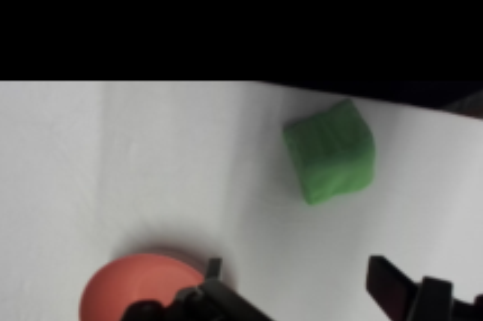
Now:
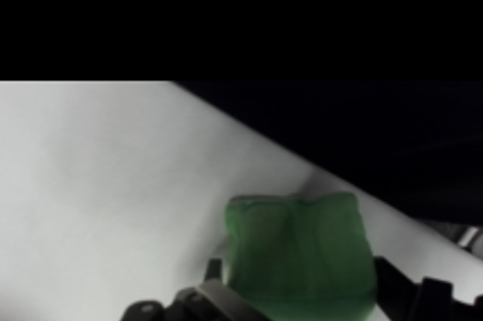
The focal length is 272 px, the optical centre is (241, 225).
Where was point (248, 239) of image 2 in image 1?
[298, 137]
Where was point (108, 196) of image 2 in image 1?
[218, 149]
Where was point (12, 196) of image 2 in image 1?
[171, 166]
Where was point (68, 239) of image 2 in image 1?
[204, 179]
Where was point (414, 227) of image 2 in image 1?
[388, 105]
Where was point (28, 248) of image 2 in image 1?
[186, 191]
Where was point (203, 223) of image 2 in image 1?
[270, 145]
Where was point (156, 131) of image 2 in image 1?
[231, 105]
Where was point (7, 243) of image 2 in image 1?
[175, 192]
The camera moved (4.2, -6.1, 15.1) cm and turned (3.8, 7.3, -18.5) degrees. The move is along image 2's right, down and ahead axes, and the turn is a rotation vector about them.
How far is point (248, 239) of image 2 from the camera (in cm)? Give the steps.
In image 1: (298, 137)
Lens distortion: small
Without the rotation = (298, 137) rotated by (-3.8, -7.3, 18.5) degrees = (283, 174)
Parallax in y = 174 - 239 = -65 px
Pixels from centre = 174 - 225 = -51 px
Depth = (focal length · move down - pixels from centre · move ahead) / parallax = (272 · (-6.1) - (-51) · 15.1) / (-65) = (-1659.2 - (-770.1)) / (-65) = -889.1 / (-65) = 13.7 cm
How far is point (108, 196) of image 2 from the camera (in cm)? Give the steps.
In image 1: (218, 149)
Lens distortion: small
Without the rotation = (218, 149) rotated by (-3.8, -7.3, 18.5) degrees = (206, 158)
Parallax in x = 206 - 108 = 98 px
Pixels from centre = 206 - 241 = -35 px
Depth = (focal length · move right - pixels from centre · move ahead) / parallax = (272 · 4.2 - (-35) · 15.1) / 98 = (1142.4 - (-528.5)) / 98 = 1670.9 / 98 = 17.1 cm
